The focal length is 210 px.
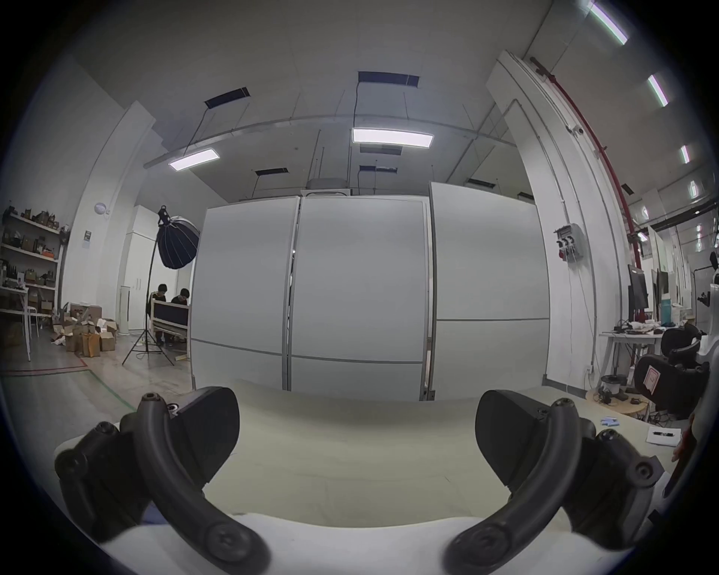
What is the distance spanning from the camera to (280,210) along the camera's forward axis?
5.048 ft

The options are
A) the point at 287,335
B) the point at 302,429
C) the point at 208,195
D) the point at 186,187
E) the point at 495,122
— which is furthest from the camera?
the point at 208,195

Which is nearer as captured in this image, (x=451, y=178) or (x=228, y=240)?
(x=228, y=240)

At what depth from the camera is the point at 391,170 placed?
247.60 inches

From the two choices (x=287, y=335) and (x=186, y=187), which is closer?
(x=287, y=335)

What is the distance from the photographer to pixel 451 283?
142.8cm

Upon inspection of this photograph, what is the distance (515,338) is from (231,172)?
8.632 metres

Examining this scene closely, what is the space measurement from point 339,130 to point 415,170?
9.440ft

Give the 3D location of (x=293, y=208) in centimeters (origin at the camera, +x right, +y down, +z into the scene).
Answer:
(-52.0, -62.3, 153.6)

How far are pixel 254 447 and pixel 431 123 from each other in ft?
15.419

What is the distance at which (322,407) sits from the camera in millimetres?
890

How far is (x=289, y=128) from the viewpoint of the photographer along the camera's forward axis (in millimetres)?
4344

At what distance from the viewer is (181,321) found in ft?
8.751

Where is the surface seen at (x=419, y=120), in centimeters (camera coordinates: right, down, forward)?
(110.8, -310.4, 303.4)

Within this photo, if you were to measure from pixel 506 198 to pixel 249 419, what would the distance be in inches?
92.50

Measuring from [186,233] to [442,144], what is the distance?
628.5cm

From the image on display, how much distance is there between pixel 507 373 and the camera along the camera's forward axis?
4.347 feet

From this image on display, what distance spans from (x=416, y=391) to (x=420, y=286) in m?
0.745

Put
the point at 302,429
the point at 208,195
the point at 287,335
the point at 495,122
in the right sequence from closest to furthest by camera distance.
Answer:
the point at 302,429 < the point at 287,335 < the point at 495,122 < the point at 208,195

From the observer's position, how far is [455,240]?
1.467 meters

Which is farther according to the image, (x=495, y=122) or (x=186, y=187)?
(x=186, y=187)

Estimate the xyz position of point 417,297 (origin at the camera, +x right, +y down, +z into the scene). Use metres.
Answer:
(0.399, 0.060, 1.435)

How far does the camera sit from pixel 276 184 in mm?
7016
